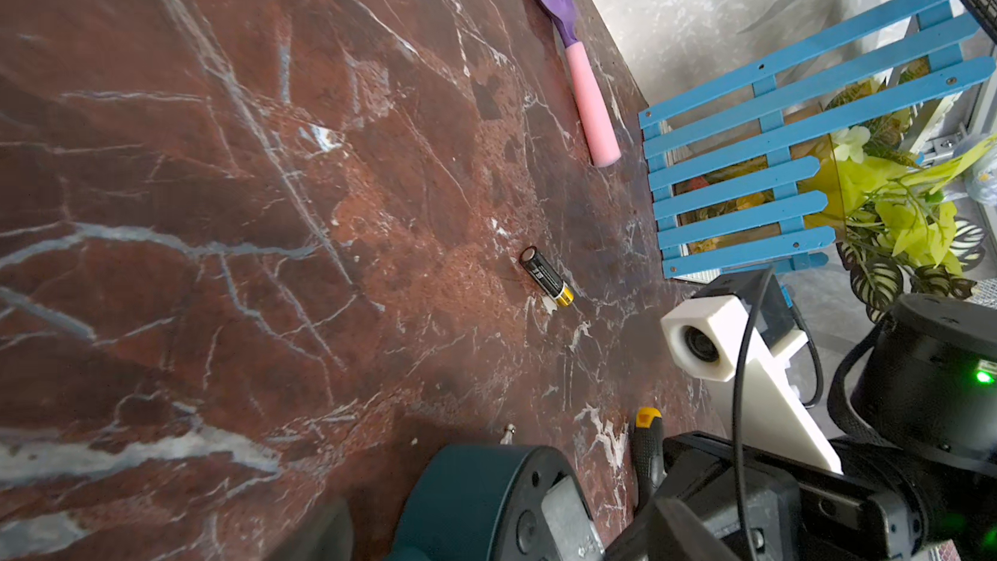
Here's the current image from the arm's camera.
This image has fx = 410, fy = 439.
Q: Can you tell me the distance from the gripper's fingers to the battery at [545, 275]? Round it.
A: 18 cm.
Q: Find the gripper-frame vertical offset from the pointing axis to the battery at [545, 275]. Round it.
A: Down by 2 cm.
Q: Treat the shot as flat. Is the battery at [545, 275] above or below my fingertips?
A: Above.
